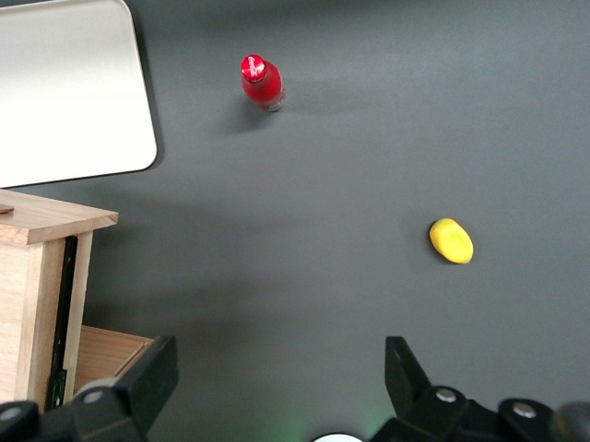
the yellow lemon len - 8cm
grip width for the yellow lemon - 5cm
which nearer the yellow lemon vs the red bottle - the red bottle
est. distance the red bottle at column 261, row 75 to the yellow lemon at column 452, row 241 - 39cm
